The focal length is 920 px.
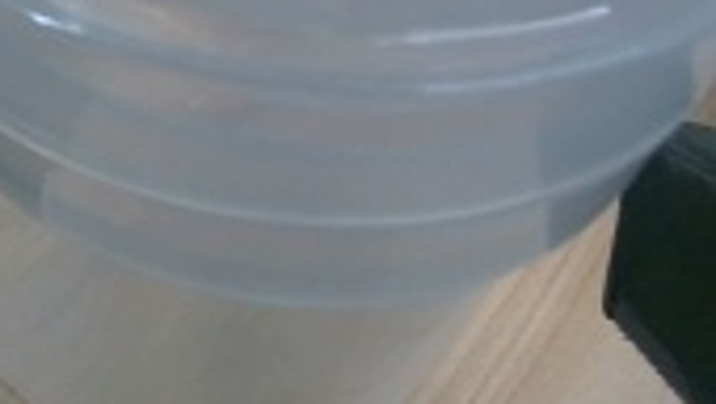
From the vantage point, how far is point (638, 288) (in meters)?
0.101

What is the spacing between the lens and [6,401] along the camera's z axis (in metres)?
0.145

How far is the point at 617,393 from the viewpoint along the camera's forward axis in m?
0.168

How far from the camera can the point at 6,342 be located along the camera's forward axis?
0.136 metres

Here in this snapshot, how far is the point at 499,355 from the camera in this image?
168 millimetres

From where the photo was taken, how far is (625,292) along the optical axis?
10.3 centimetres

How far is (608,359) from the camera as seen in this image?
0.172 m
